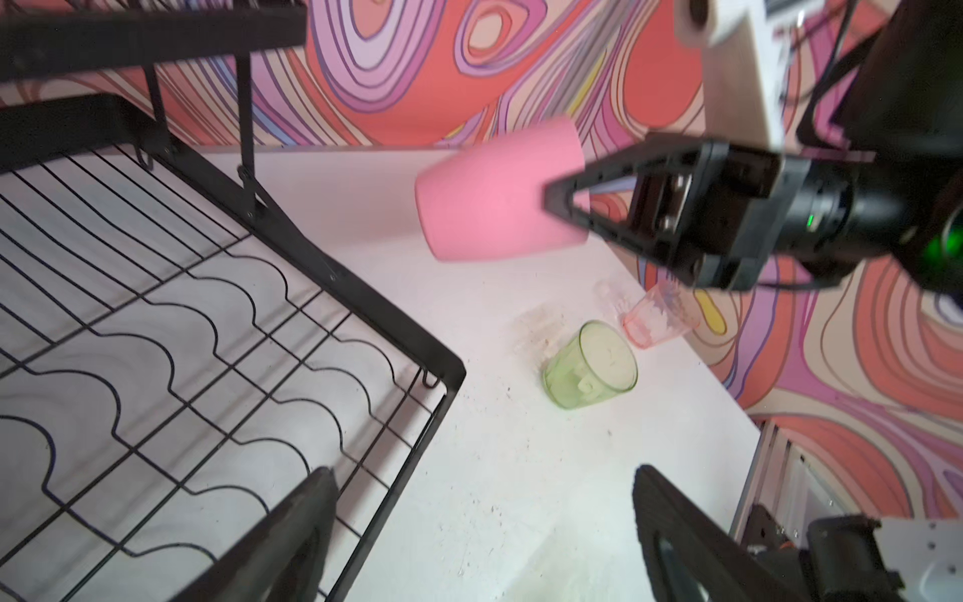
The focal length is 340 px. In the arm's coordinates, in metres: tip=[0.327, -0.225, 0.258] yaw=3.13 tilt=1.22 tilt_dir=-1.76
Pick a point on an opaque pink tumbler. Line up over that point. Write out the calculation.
Opaque pink tumbler: at (479, 193)
Going straight down, the gripper lands at: (342, 565)
Error right in the image ≈ 0.003 m
Error up in the image ≈ 0.150 m
Image right, in the arm's axes = (cos(yaw), sin(yaw)) = (cos(3.13), sin(3.13)) = (-1.000, 0.012)
Image up, in the arm's axes = (-sin(yaw), cos(yaw)) = (-0.012, -1.000)
Move = error right · image right + error up · image up = 0.003 · (-1.000, 0.012) + 0.150 · (-0.012, -1.000) = (-0.005, -0.150) m
Goal = tip + move = (0.327, -0.225) + (-0.005, -0.150) = (0.322, -0.375) m
Length of the move = √((-0.005)² + (-0.150)²) = 0.150 m
Already lined up (within 0.02 m)? 0.150 ≥ 0.02, so no
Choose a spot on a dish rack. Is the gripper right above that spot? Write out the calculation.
Dish rack: at (225, 396)
Going straight down, the gripper lands at: (342, 565)
Error right in the image ≈ -0.113 m
Error up in the image ≈ 0.093 m
Image right, in the arm's axes = (cos(yaw), sin(yaw)) = (cos(3.13), sin(3.13)) = (-1.000, 0.012)
Image up, in the arm's axes = (-sin(yaw), cos(yaw)) = (-0.012, -1.000)
Move = error right · image right + error up · image up = -0.113 · (-1.000, 0.012) + 0.093 · (-0.012, -1.000) = (0.112, -0.094) m
Goal = tip + move = (0.327, -0.225) + (0.112, -0.094) = (0.439, -0.319) m
Length of the move = √(0.112² + (-0.094)²) = 0.146 m
Lined up (within 0.02 m)? 0.146 ≥ 0.02, so no
